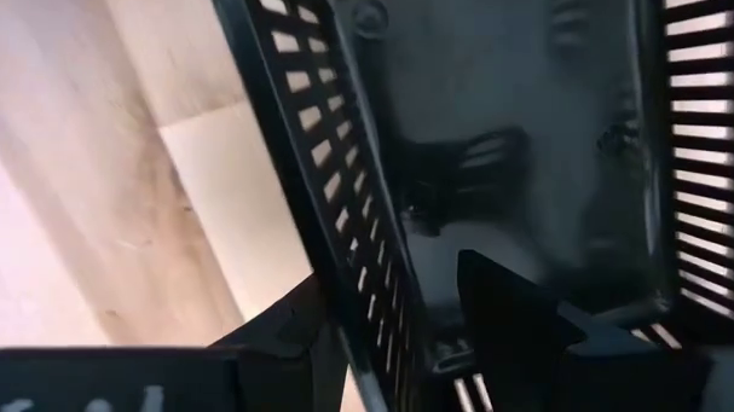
In which direction and by how much should the end effector translate sideways to align with the black basket at column 416, row 375? Give it in cm.
0.3 right

To aim straight at the black basket at column 416, row 375, how far up or down in the gripper's own frame should the gripper travel? Give it in cm.
4.0 down

